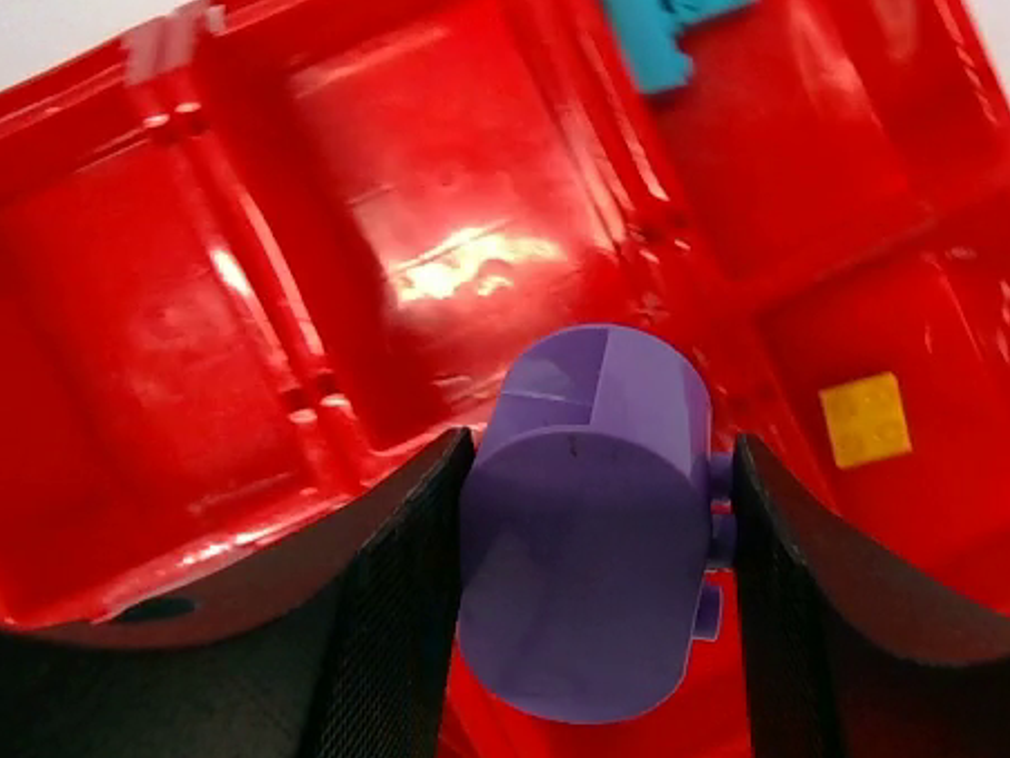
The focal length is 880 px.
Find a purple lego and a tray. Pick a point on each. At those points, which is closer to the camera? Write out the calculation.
Purple lego: at (588, 524), depth ~ 12.5 cm
Tray: at (128, 314), depth ~ 33.8 cm
Compare the depths: 12.5 < 33.8
Closer to the camera: purple lego
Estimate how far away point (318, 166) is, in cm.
33.9
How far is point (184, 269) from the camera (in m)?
0.338
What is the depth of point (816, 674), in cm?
7.7
